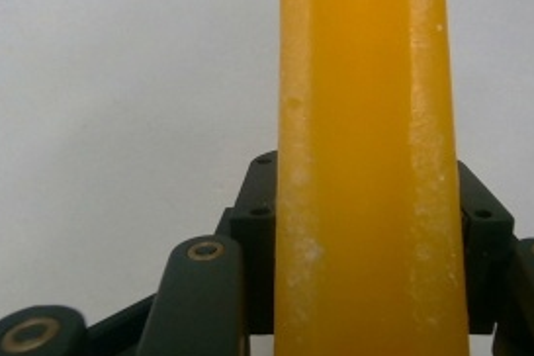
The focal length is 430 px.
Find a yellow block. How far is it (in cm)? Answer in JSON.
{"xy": [370, 311], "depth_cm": 7.1}
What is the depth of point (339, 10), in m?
0.082
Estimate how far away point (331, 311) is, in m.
0.071
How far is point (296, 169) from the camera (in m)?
0.077
